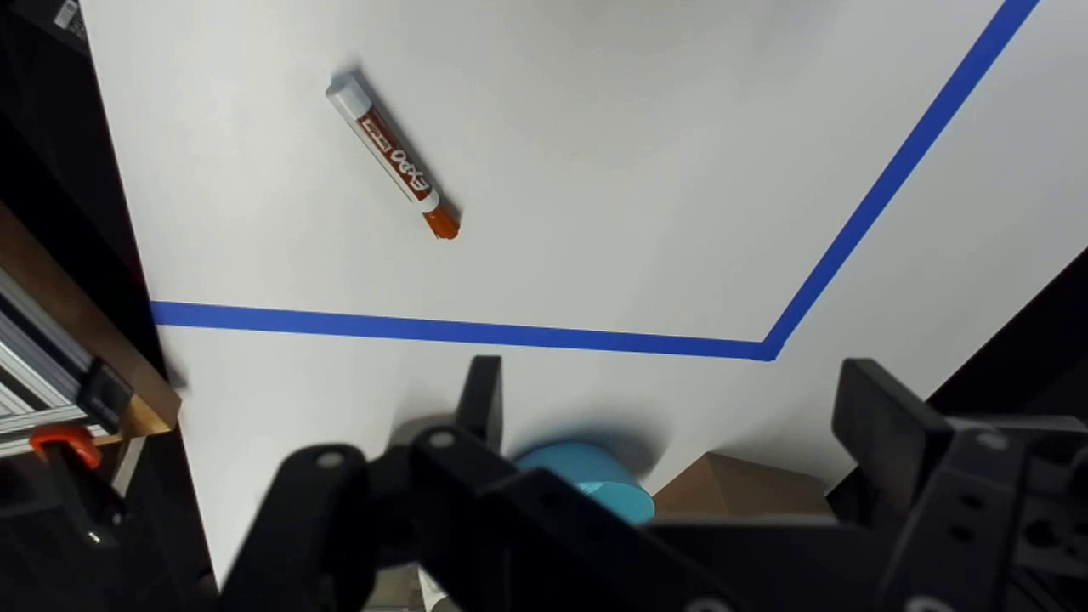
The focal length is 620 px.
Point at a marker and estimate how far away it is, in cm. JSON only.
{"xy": [345, 94], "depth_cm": 34.7}
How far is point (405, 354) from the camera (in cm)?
52.0
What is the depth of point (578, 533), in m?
0.084
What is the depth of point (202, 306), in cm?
44.3
